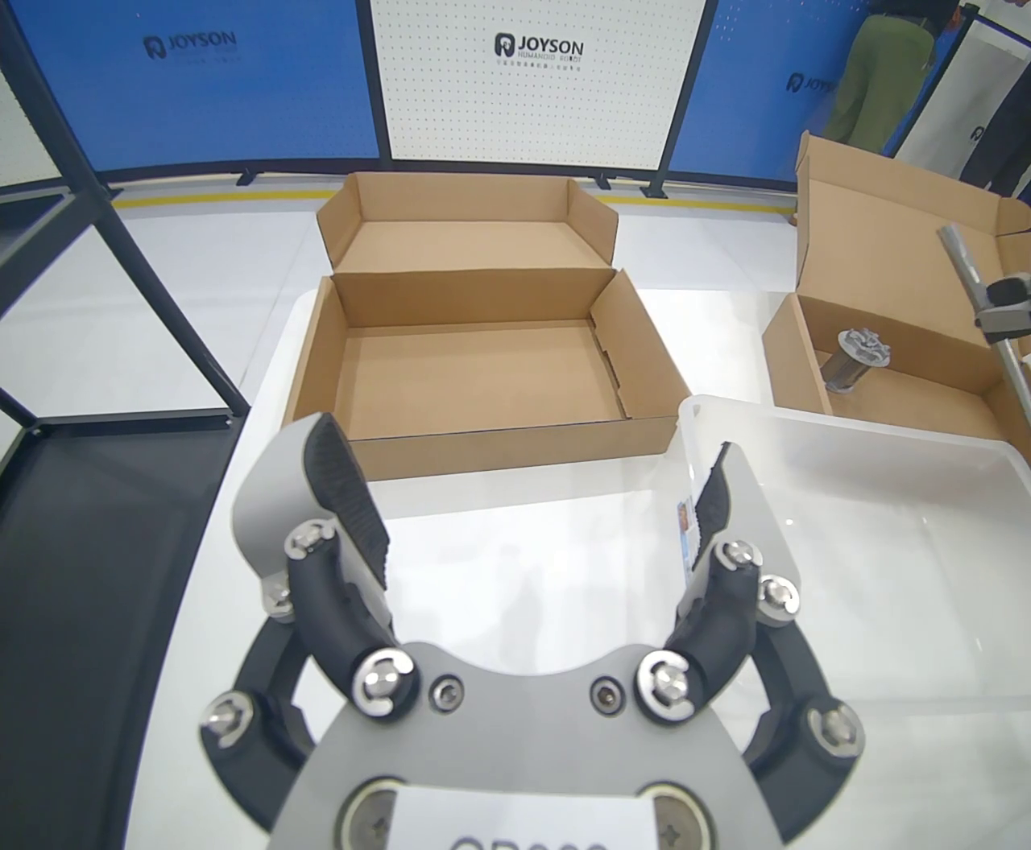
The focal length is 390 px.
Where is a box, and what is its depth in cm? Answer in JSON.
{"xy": [474, 332], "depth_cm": 47.1}
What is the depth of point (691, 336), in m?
0.491
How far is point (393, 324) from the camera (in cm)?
46.3
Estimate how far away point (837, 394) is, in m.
0.437
